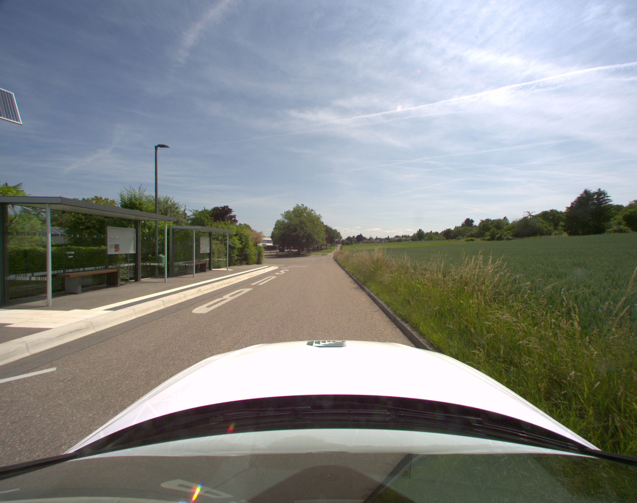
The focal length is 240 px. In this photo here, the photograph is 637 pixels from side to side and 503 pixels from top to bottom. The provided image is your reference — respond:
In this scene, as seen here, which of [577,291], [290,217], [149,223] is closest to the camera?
[577,291]

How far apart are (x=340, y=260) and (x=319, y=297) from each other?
711 inches

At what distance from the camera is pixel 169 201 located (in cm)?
1373

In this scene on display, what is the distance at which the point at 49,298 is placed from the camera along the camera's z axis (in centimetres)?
641

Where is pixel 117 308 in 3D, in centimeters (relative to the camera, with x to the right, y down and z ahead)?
(-489, 137, 566)

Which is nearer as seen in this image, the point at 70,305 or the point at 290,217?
the point at 70,305

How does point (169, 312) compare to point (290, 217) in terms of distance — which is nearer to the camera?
point (169, 312)

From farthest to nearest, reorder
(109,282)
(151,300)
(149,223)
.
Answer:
(149,223), (109,282), (151,300)

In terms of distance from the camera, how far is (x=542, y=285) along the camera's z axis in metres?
3.47

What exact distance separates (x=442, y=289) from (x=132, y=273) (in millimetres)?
12801

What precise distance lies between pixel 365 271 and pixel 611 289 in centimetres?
772

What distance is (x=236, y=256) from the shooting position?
20627 mm

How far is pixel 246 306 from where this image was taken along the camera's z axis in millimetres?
6646

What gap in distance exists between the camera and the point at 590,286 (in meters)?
3.17

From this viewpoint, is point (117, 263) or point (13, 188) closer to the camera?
point (13, 188)

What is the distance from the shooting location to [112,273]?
326 inches

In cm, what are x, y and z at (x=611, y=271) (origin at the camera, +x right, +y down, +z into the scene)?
(514, 37, 425)

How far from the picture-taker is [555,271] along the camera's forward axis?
4.73m

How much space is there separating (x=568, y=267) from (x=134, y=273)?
13.7 metres

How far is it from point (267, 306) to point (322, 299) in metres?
1.75

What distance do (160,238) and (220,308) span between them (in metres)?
5.45

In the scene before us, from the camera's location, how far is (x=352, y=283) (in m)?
11.1

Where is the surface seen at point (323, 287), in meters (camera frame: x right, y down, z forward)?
(0.00, 1.53, 9.78)
